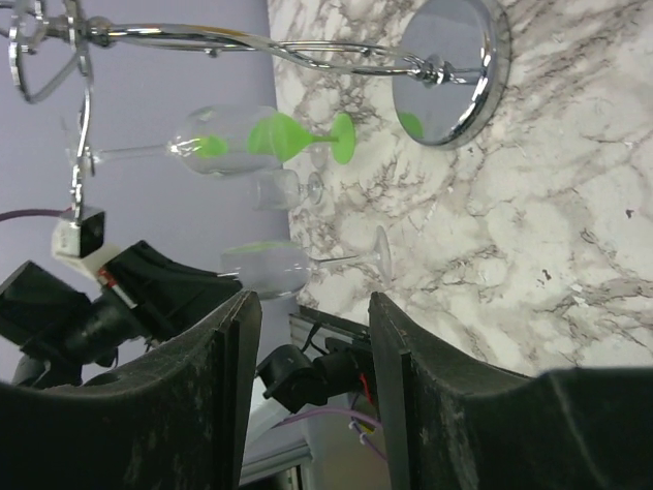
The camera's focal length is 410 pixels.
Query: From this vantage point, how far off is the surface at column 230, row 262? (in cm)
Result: 42.8
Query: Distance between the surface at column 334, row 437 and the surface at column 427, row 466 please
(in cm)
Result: 76.0
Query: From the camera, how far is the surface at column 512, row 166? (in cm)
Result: 34.9
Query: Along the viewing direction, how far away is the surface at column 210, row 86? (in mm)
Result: 840
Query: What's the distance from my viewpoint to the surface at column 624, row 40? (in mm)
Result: 262
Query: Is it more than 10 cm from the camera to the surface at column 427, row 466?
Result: No
